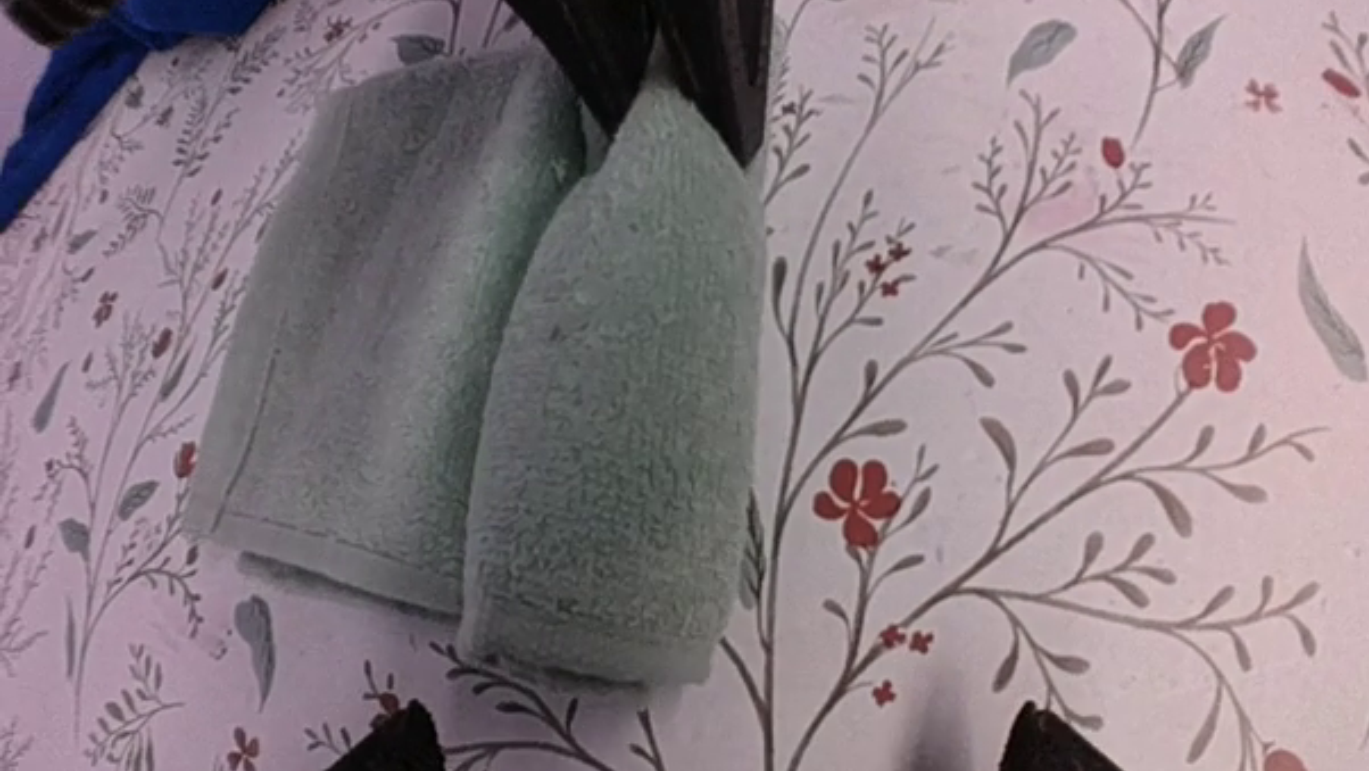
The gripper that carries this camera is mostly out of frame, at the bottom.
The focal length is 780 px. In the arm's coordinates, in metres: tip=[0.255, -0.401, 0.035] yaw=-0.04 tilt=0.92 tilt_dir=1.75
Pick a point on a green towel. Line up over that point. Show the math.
Green towel: pixel (615, 469)
Spot straight below the gripper: (772, 748)
Error right in the image ≈ -0.012 m
Error up in the image ≈ 0.039 m
Image right, in the arm's axes = (cos(yaw), sin(yaw)) = (cos(-0.04), sin(-0.04)) = (0.999, -0.040)
Image up, in the arm's axes = (-sin(yaw), cos(yaw)) = (0.040, 0.999)
Move = error right * image right + error up * image up = -0.012 * (0.999, -0.040) + 0.039 * (0.040, 0.999) = (-0.010, 0.039) m
Target = tip + move = (0.255, -0.401) + (-0.010, 0.039) = (0.245, -0.362) m
Distance to move = sqrt((-0.010)^2 + 0.039^2) = 0.040 m
Lined up already (within 0.02 m)? 0.040 >= 0.02, so no
